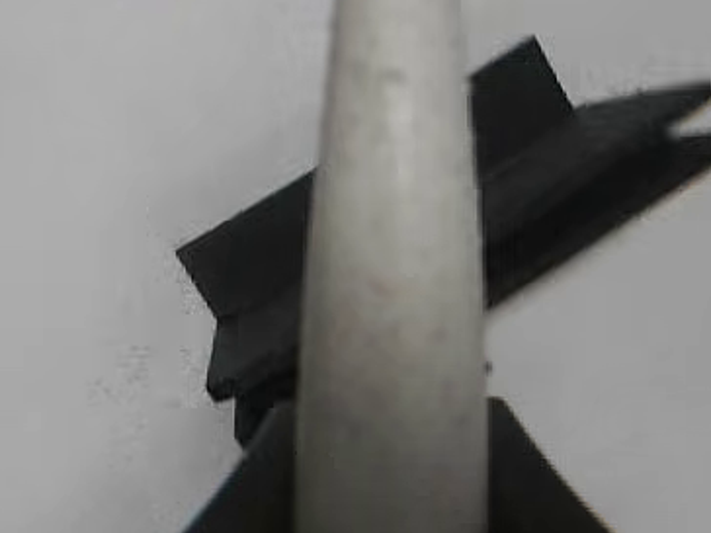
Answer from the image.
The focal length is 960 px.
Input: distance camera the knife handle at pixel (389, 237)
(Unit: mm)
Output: Depth: 90 mm.
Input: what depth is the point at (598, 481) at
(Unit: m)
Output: It's 0.388 m away.
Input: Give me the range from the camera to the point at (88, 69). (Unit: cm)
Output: About 35.3 cm.
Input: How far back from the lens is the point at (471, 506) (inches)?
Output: About 3.5 in.
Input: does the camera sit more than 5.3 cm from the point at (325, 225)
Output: yes
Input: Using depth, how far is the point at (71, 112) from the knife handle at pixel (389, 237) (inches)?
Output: approx 11.4 in
